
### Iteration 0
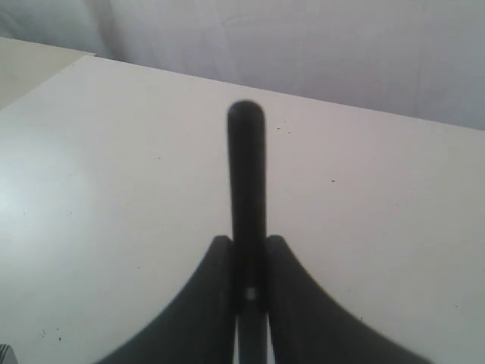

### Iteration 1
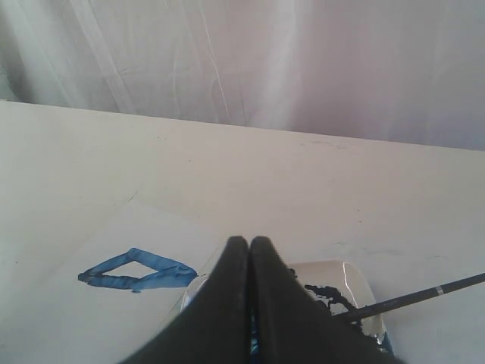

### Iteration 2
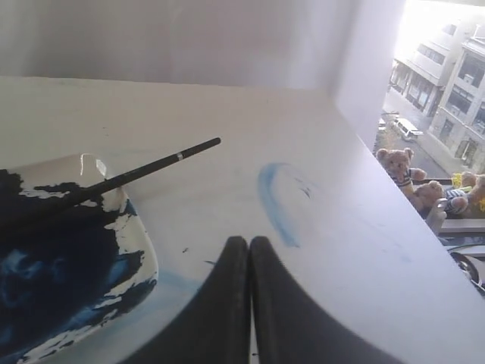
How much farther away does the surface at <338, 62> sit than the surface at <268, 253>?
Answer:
That's about 681 mm.
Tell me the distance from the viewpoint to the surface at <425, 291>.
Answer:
I'd say 330 mm.
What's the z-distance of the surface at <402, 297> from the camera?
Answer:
It's about 323 mm away.
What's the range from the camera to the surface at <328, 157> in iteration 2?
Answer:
About 520 mm from the camera.
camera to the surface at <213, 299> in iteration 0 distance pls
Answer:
82 mm or so.
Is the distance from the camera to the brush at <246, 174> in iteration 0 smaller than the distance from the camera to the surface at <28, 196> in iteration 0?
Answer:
Yep
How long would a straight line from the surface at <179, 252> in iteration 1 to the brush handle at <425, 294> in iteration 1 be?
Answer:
Somewhere around 335 mm.
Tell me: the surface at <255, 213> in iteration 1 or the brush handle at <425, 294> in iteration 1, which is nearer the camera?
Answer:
the brush handle at <425, 294> in iteration 1
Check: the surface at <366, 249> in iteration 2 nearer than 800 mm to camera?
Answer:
Yep
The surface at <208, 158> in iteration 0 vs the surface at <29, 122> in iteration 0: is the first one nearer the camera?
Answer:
Yep
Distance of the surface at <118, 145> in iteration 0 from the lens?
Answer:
I'd say 615 mm.
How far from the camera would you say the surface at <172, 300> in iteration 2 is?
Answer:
Roughly 300 mm.
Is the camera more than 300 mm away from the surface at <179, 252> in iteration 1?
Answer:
Yep
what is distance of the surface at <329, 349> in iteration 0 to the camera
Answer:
Approximately 61 mm.
